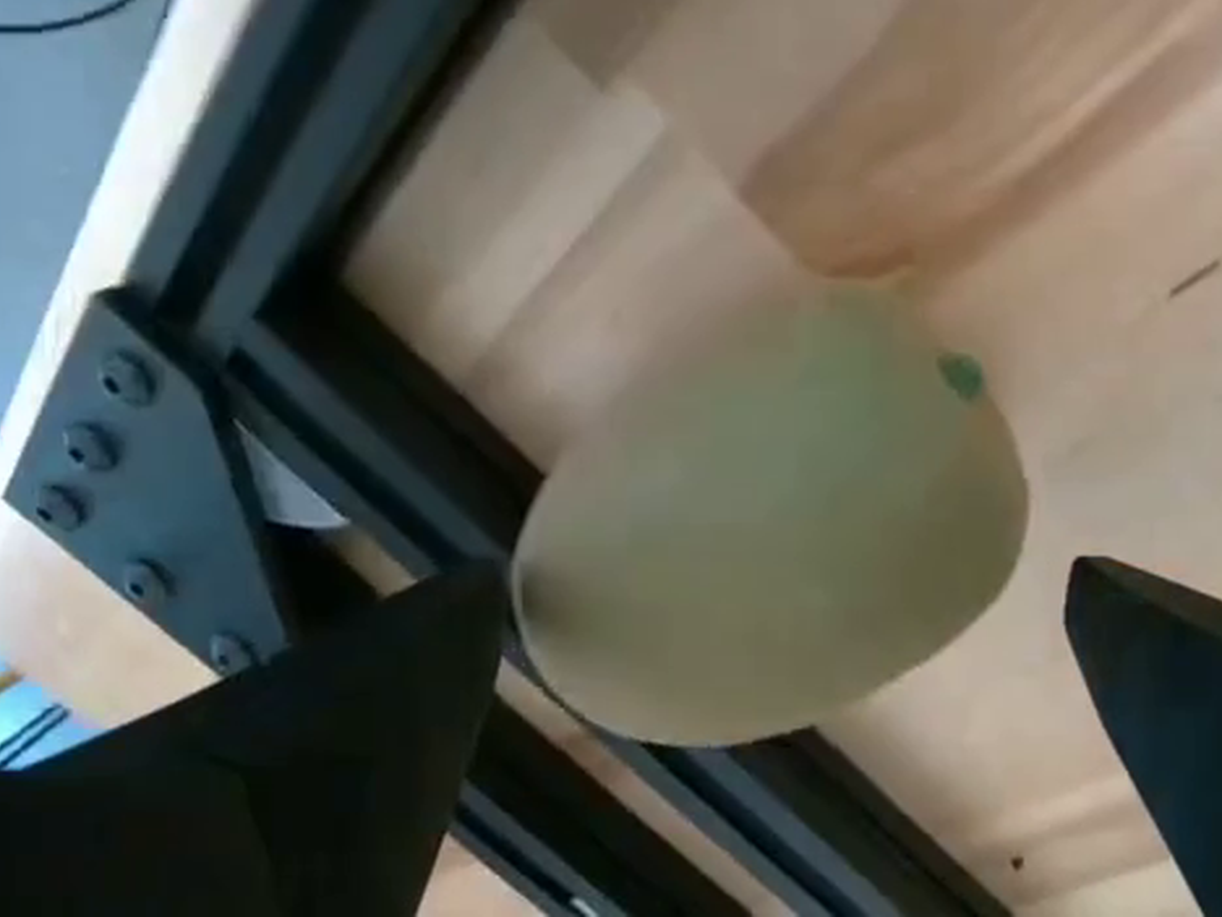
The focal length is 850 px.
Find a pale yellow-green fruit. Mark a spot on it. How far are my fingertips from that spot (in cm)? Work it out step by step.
Where the fingertips would meet: pixel (795, 602), depth ≈ 11.0 cm
Pale yellow-green fruit: pixel (771, 542), depth ≈ 9.6 cm
Ahead = object depth − fingertip depth = 9.6 − 11.0 = -1.4 cm
Right of the fingertips ≈ -0.4 cm
Down from the fingertips ≈ -0.9 cm
Straight-line distance = √(ahead² + right² + down²) = √((-1.4)² + (-0.4)² + (-0.9)²) = 1.7 cm
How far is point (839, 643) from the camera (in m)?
0.104
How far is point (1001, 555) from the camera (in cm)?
10.7
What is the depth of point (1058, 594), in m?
0.131
